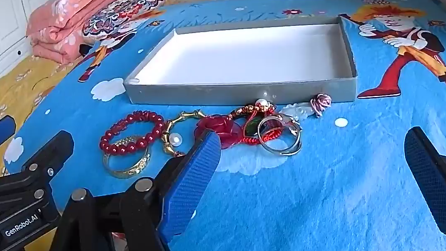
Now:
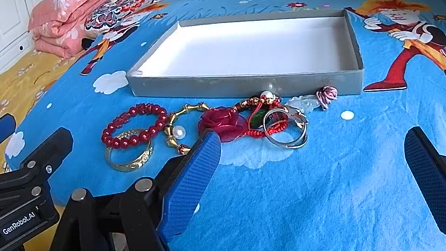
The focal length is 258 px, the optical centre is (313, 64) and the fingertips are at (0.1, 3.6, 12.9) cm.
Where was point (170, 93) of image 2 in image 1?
[166, 101]
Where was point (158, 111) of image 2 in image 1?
[155, 118]
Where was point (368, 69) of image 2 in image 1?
[362, 76]
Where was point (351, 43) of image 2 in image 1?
[345, 50]
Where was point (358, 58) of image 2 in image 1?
[352, 65]
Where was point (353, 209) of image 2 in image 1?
[346, 215]
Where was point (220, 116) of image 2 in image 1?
[215, 123]
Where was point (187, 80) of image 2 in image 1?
[183, 87]
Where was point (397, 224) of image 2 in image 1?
[390, 229]
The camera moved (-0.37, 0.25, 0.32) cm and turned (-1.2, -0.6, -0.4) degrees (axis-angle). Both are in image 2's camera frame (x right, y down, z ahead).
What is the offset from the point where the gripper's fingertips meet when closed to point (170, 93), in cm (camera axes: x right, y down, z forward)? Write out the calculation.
In image 1: (166, 101)
Lens distortion: too large to triangulate
Depth ≈ 27.3 cm
Right of the camera ≈ -17.2 cm
Down from the camera ≈ 3.5 cm
Offset = (right, down, depth) - fingertips = (-17.2, 3.5, 27.3) - (0.1, 3.6, 12.9) = (-17.3, -0.1, 14.4) cm
Between the fingers? no
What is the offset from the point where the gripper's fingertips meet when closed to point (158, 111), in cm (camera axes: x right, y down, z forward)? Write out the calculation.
In image 1: (155, 118)
Lens distortion: too large to triangulate
Depth ≈ 24.6 cm
Right of the camera ≈ -17.3 cm
Down from the camera ≈ 5.2 cm
Offset = (right, down, depth) - fingertips = (-17.3, 5.2, 24.6) - (0.1, 3.6, 12.9) = (-17.4, 1.6, 11.7) cm
Between the fingers? no
